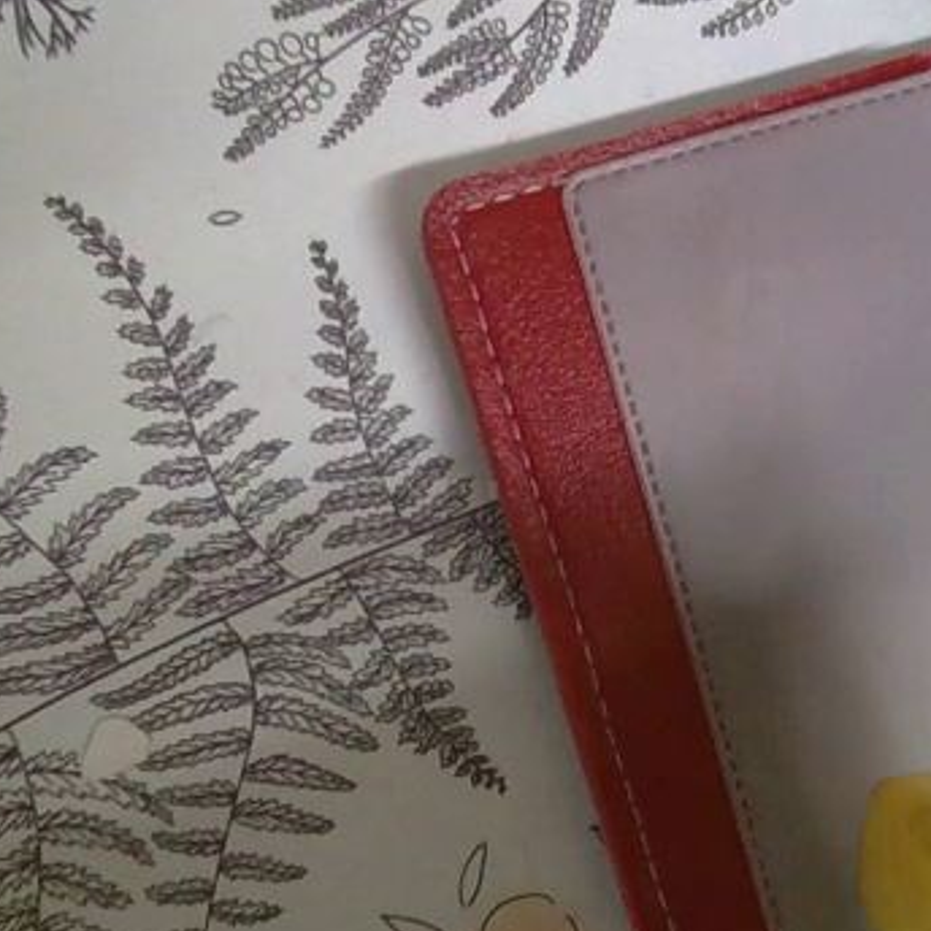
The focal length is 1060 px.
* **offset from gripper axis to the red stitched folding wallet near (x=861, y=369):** 5 centimetres right; 3 centimetres up.
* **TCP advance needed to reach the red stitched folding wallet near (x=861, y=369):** 3 centimetres.
